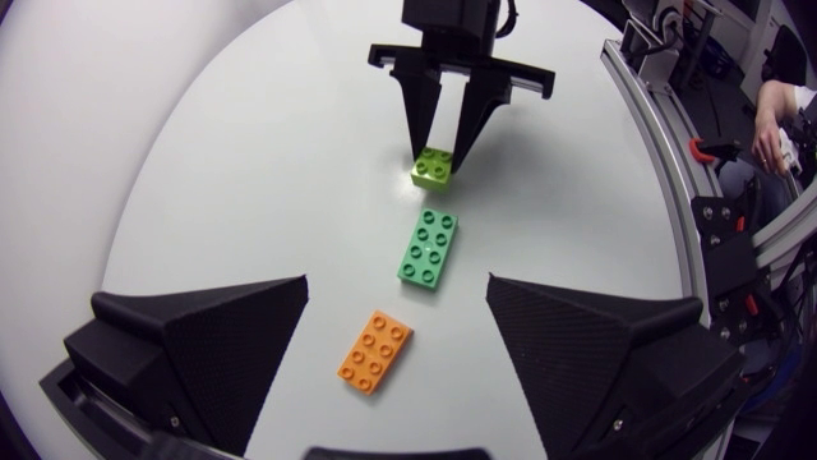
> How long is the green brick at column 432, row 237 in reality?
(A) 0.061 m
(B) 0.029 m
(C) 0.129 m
A
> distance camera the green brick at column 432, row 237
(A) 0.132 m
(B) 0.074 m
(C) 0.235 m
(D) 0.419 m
C
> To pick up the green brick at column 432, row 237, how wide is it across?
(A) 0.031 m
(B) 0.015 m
A
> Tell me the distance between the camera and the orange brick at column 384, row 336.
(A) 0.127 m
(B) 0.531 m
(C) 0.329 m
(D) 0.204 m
D
